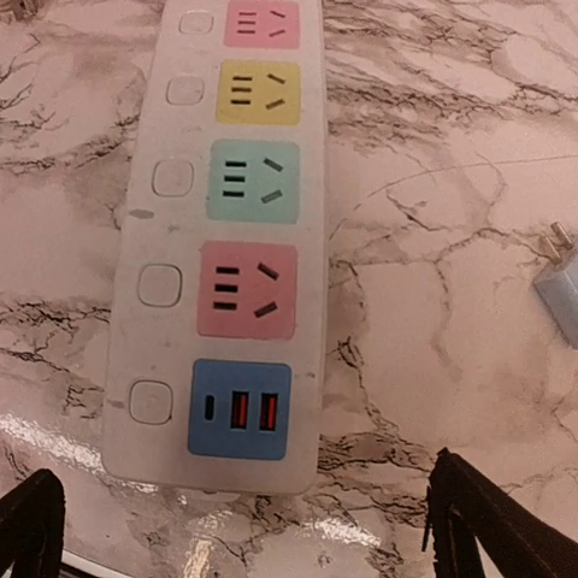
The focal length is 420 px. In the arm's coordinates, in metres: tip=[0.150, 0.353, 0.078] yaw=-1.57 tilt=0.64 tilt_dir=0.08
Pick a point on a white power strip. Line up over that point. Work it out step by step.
White power strip: at (212, 403)
Going straight down, the gripper lands at: (246, 459)
Offset right in the image ≈ -0.011 m
Offset up in the image ≈ 0.019 m
Image right, in the arm's axes = (cos(yaw), sin(yaw)) = (cos(-1.57), sin(-1.57)) = (0.001, -1.000)
Image up, in the arm's axes = (-sin(yaw), cos(yaw)) = (1.000, 0.001)
Move = offset right · image right + offset up · image up = -0.011 · (0.001, -1.000) + 0.019 · (1.000, 0.001) = (0.019, 0.011) m
New position = tip + move = (0.150, 0.353) + (0.019, 0.011) = (0.169, 0.364) m
Distance to move = √(0.019² + 0.011²) = 0.022 m
Lined up before moving (within 0.02 m)? 0.022 ≥ 0.02, so no
